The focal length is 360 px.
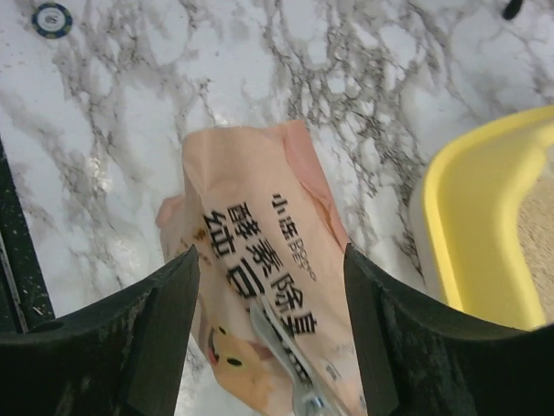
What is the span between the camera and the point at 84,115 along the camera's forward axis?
38.2cm

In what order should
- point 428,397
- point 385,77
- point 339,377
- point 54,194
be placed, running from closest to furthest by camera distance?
point 428,397 → point 339,377 → point 54,194 → point 385,77

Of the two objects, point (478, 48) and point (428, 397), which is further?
point (478, 48)

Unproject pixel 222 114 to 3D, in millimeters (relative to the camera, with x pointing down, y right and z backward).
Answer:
(-103, -59, -398)

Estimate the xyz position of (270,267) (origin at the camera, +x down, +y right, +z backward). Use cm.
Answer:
(3.6, -0.4, -21.8)

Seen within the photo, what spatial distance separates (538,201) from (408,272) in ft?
0.61

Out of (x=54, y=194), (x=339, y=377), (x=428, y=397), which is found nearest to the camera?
(x=428, y=397)

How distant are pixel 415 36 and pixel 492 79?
0.367 ft

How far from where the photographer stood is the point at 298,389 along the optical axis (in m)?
0.22

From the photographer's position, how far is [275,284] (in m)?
0.21

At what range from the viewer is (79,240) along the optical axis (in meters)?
0.37

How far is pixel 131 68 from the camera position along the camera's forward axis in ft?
1.29

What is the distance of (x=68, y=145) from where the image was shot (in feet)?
1.24

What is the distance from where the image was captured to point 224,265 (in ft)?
0.69

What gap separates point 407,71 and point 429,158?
11.1 cm

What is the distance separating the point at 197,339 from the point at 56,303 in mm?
161

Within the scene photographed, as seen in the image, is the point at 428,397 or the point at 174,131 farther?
the point at 174,131

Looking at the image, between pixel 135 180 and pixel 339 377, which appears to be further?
pixel 135 180

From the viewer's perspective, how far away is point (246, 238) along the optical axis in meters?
0.22

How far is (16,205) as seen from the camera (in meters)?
0.37

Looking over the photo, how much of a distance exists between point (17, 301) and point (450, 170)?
0.43m

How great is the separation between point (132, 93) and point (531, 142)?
1.240 ft

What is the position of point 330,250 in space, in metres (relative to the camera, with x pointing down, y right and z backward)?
(0.031, 0.038, -0.258)
